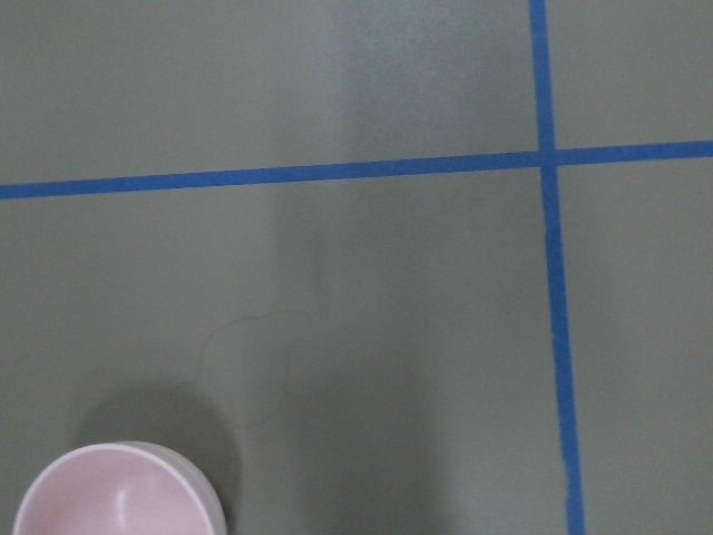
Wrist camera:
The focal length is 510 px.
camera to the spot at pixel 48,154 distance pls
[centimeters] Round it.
36 cm
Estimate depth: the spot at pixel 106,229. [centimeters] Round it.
35 cm
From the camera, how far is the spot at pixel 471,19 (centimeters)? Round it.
33 cm
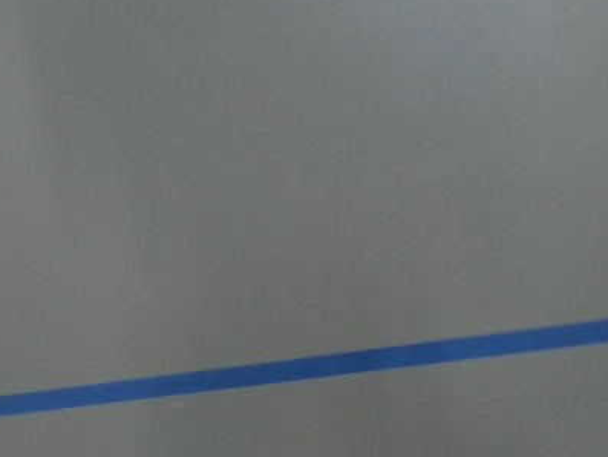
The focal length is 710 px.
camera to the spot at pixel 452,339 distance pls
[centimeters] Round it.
32 cm
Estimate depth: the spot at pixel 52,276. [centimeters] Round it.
36 cm
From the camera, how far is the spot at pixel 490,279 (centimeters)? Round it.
32 cm
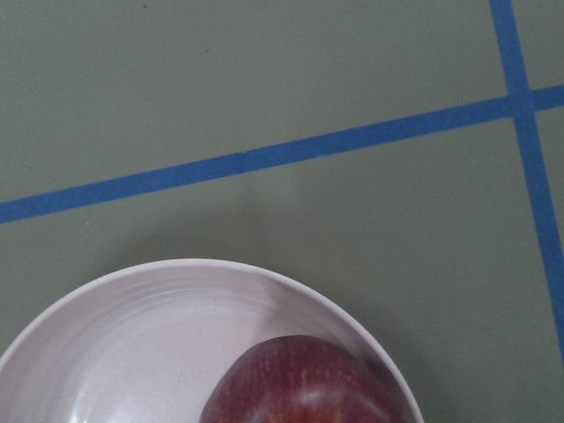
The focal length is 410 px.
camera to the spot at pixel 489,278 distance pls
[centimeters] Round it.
19 cm
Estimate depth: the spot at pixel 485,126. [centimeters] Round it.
19 cm
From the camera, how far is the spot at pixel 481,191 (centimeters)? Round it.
19 cm
